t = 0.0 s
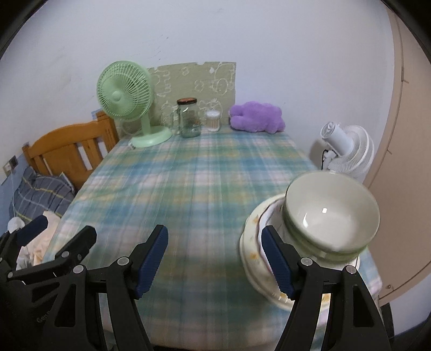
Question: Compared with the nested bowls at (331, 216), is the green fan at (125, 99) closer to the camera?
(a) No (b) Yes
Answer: (a)

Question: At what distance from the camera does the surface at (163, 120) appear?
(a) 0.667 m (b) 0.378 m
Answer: (a)

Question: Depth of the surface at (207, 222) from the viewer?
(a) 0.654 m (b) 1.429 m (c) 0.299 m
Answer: (c)

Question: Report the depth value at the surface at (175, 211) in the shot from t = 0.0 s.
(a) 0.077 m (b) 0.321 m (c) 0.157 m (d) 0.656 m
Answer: (b)

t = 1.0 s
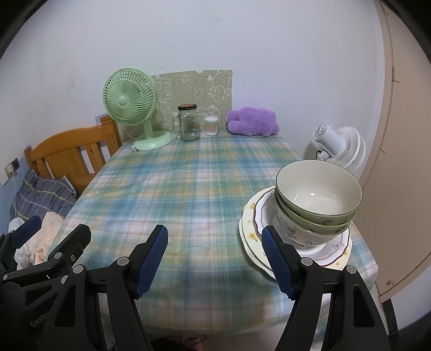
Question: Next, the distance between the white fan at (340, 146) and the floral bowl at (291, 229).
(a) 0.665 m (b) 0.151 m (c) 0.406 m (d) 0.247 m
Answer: (a)

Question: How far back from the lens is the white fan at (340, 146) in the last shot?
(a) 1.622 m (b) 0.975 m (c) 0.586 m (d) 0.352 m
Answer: (c)

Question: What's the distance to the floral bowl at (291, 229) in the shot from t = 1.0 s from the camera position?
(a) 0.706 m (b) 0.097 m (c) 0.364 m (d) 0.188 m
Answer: (d)

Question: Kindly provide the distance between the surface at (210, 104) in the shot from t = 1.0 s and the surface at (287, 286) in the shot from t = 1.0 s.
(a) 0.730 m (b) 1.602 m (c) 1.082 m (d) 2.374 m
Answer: (a)

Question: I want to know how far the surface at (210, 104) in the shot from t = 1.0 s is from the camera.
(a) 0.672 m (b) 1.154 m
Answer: (a)

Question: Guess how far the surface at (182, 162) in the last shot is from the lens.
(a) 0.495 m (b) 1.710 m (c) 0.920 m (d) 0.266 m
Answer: (a)

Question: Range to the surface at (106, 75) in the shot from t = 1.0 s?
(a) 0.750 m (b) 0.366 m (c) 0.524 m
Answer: (c)

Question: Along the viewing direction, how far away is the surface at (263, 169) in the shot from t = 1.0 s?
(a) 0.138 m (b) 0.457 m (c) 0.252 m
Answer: (b)

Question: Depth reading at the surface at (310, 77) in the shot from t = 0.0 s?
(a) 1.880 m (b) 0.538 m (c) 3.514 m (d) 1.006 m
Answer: (b)

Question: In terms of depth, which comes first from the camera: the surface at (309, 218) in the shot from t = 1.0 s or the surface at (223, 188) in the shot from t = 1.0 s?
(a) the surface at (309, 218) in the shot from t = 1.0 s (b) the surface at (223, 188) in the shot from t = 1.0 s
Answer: (a)

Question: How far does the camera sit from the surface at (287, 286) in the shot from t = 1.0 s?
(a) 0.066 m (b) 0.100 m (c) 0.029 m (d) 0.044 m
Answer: (a)

